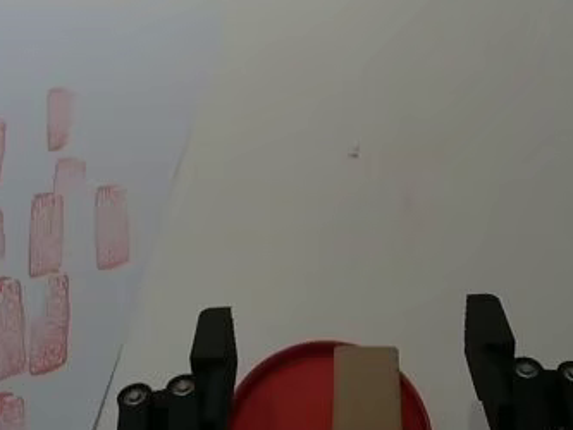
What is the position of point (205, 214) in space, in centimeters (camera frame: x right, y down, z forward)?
(-3.4, -0.1, 29.3)

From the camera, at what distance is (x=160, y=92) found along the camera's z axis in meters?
0.328

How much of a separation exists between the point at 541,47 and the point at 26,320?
10.95 inches

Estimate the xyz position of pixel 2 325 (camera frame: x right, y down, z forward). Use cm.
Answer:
(-10.5, 4.1, 26.4)

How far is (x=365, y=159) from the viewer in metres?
0.307

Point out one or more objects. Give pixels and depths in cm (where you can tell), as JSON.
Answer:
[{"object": "stamp", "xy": [365, 405]}, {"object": "round red ink dish", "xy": [284, 418], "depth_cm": 22.4}]

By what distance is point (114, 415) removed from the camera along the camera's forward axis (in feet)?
0.797

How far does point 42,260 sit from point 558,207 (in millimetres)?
218

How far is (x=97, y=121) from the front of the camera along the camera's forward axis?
0.318 metres

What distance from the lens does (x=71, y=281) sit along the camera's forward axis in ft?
0.907

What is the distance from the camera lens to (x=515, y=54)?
0.343 meters

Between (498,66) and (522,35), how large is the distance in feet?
0.101

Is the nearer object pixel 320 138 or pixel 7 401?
pixel 7 401

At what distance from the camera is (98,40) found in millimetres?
349

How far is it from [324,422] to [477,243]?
10.6 cm

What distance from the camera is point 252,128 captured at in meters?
0.317

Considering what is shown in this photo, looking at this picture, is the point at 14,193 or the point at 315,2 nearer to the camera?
the point at 14,193
